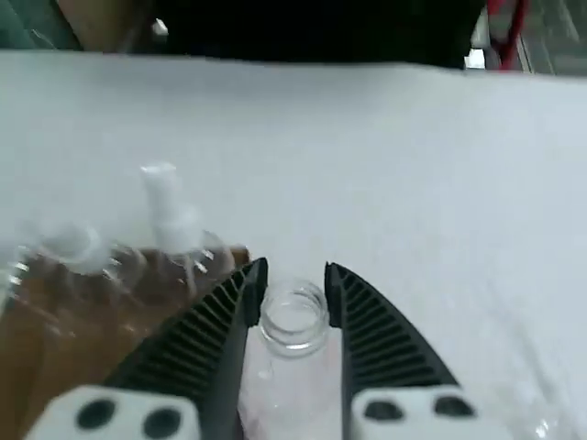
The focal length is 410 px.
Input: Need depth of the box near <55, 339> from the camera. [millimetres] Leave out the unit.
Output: 265
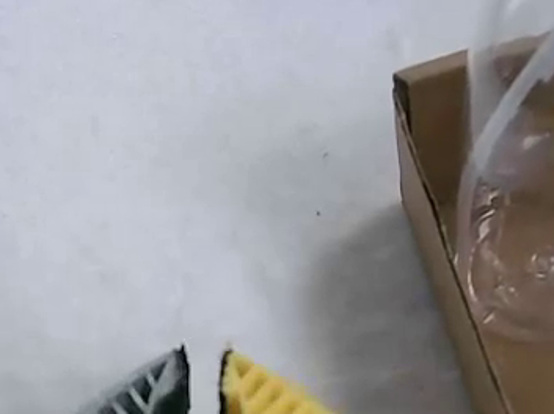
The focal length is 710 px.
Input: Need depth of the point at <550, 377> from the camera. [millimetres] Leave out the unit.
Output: 172
